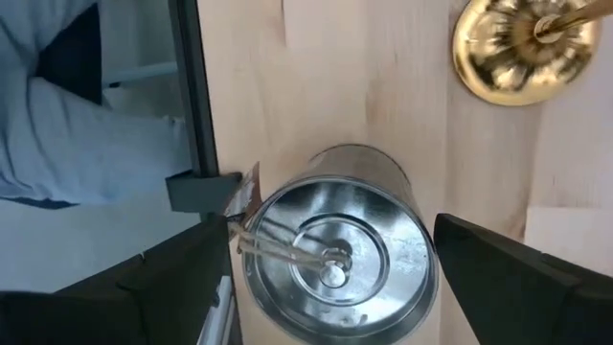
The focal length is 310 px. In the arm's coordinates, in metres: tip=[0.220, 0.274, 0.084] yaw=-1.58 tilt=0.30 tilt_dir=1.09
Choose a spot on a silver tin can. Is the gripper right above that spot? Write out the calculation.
Silver tin can: pixel (330, 254)
Where the gripper would land: (336, 224)
Offset right in the image ≈ -0.001 m
Offset up in the image ≈ -0.011 m
Image right, in the arm's axes = (cos(yaw), sin(yaw)) = (cos(-1.58), sin(-1.58)) = (-0.009, -1.000)
Image up, in the arm's axes = (-sin(yaw), cos(yaw)) = (1.000, -0.009)
Move = offset right · image right + offset up · image up = -0.001 · (-0.009, -1.000) + (-0.011) · (1.000, -0.009) = (-0.011, 0.001) m
Goal = tip + move = (0.220, 0.274) + (-0.011, 0.001) = (0.209, 0.275) m
Distance to move = √((-0.011)² + 0.001²) = 0.011 m
Lined up (within 0.02 m)? 0.011 < 0.02, so yes
